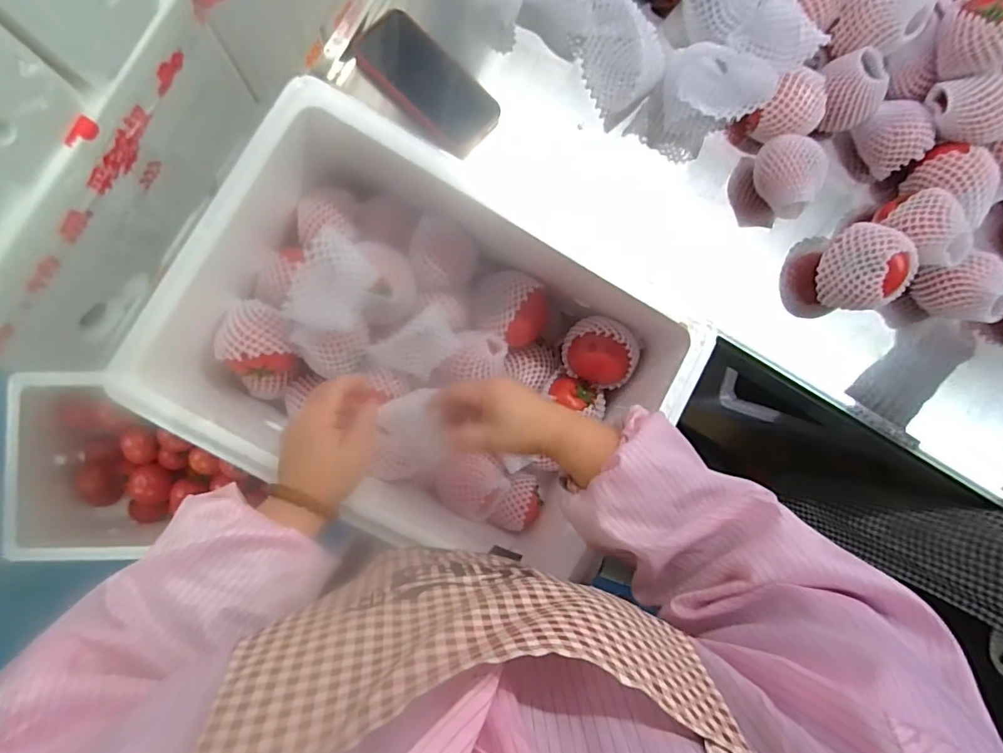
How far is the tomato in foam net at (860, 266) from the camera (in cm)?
58.1
